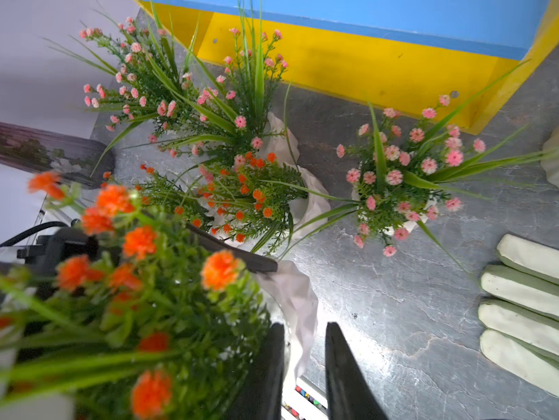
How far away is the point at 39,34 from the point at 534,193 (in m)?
0.872

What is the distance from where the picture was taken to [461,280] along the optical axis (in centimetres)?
26.4

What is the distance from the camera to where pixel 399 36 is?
18.9 cm

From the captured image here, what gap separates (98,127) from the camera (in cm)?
59.8

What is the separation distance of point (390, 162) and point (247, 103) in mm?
182

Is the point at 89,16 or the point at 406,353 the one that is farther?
the point at 89,16

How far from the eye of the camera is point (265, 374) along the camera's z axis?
70 mm

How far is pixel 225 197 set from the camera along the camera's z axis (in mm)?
226

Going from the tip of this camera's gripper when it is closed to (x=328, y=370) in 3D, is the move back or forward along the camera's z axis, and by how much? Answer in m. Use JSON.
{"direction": "back", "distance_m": 0.017}

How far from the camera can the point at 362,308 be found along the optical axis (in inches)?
12.14

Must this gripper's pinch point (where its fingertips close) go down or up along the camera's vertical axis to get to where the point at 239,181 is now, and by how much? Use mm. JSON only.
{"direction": "up", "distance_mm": 73}

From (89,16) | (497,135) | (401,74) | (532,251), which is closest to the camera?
(532,251)

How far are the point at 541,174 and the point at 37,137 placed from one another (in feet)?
2.514

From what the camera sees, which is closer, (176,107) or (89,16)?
(176,107)

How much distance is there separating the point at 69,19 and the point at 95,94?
0.380 meters

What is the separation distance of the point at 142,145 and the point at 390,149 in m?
0.519

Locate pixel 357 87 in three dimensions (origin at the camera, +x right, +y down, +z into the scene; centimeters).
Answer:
(11.6, -16.8, 33.2)

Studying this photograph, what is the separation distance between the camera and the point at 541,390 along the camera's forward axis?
22.5 centimetres

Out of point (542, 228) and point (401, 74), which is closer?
point (542, 228)

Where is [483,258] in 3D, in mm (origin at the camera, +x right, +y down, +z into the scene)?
(242, 54, 257)

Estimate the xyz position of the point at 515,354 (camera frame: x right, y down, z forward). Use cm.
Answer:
(25.3, 14.4, 23.0)

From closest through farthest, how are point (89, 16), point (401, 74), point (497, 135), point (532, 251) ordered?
point (532, 251), point (497, 135), point (401, 74), point (89, 16)

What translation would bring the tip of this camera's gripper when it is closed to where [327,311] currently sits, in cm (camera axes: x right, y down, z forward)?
(5.9, 8.4, 23.2)

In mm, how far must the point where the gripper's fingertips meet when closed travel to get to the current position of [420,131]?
161

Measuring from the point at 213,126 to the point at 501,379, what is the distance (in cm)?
41.6

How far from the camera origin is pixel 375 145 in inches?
6.91

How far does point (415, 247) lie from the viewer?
288mm
